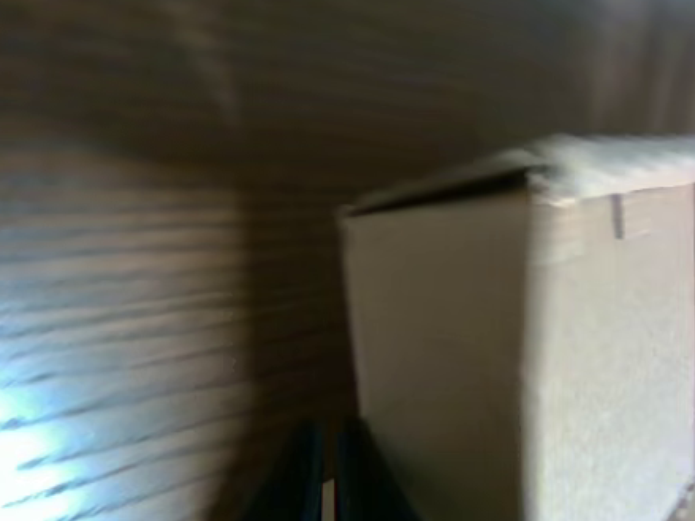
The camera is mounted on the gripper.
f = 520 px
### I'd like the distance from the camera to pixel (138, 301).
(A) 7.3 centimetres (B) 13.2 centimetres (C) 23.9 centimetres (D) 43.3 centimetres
B

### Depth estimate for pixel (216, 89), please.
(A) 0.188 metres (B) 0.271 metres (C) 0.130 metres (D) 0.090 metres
C

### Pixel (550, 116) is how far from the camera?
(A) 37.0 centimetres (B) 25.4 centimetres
B

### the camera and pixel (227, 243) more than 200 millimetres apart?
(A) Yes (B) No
B

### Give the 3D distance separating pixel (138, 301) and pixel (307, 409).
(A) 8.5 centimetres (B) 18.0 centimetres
A

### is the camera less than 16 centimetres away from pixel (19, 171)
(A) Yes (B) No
A

